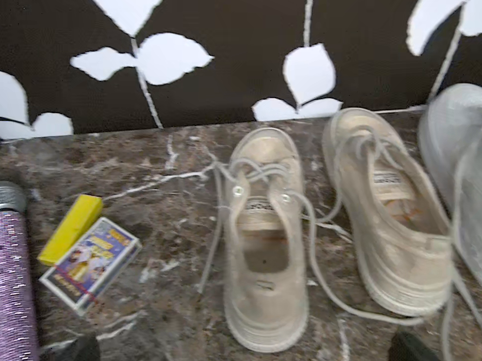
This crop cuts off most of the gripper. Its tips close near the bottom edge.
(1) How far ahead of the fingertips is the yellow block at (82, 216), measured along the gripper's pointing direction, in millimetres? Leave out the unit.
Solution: 278
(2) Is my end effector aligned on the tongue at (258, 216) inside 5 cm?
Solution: No
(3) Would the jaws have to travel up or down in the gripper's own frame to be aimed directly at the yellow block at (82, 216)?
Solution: down
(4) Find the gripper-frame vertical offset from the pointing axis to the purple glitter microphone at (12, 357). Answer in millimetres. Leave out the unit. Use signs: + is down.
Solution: 186
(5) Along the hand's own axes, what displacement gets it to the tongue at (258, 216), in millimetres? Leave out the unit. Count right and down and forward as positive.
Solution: 19, 100, 197
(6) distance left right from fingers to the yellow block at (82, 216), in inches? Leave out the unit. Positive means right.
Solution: -7.5
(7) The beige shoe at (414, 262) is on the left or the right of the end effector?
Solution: right
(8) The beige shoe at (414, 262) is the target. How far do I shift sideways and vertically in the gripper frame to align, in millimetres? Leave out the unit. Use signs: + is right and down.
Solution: 150, 115
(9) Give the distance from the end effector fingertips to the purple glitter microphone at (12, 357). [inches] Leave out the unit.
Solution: 11.7
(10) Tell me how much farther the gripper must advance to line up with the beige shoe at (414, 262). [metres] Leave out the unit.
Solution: 0.155
